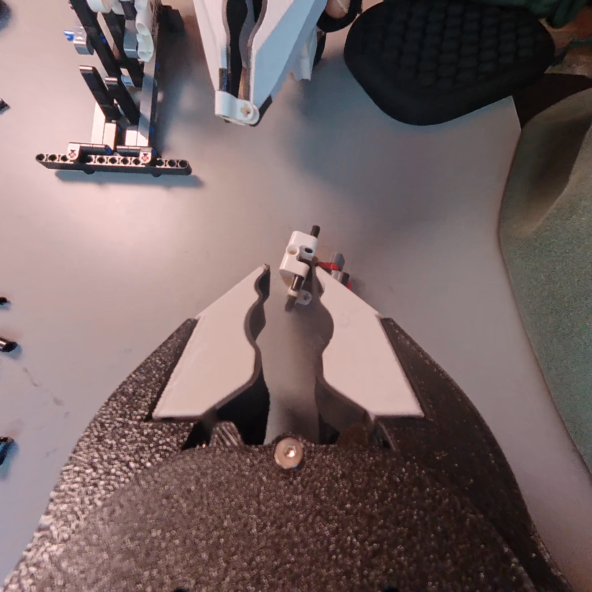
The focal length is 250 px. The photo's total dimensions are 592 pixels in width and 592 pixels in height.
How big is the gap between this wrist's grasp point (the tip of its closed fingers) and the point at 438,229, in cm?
12.0

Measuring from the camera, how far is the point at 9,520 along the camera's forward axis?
131 mm

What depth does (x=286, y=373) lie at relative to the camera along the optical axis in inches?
6.22

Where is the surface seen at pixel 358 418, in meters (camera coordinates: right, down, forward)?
(0.017, 0.033, 0.067)

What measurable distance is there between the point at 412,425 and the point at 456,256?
165 mm

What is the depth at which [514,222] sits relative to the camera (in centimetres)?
18.2

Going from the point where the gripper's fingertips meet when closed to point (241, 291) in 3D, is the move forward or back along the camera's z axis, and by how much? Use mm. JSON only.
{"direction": "back", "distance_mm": 40}

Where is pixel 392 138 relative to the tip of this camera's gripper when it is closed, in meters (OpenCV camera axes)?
(0.081, -0.117, 0.055)

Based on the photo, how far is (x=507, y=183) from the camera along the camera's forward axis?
203 mm

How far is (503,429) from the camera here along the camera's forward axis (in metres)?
0.157

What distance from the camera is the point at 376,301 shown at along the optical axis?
0.173 m

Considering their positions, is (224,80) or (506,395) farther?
(506,395)

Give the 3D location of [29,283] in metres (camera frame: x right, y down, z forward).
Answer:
(-0.174, -0.008, 0.162)

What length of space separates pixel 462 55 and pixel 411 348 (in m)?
0.269

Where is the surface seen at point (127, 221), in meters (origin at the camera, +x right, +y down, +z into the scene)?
(-0.120, -0.053, 0.177)

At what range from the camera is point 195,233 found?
17.8cm

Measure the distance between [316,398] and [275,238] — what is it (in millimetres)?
127

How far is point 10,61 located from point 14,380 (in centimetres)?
25.9

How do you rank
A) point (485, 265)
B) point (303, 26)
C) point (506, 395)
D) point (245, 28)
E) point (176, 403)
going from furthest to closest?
point (485, 265) > point (506, 395) > point (245, 28) > point (303, 26) > point (176, 403)

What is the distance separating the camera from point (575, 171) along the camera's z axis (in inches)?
5.96

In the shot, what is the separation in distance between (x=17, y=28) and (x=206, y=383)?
36.3 cm

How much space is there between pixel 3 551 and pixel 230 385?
0.179 metres

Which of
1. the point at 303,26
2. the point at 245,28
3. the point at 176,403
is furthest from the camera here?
the point at 245,28

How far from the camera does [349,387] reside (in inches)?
2.77

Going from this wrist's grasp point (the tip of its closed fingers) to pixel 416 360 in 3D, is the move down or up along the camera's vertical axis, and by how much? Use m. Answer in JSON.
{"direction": "down", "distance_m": 0.035}

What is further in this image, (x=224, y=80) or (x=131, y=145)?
(x=131, y=145)

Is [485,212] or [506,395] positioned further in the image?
[485,212]
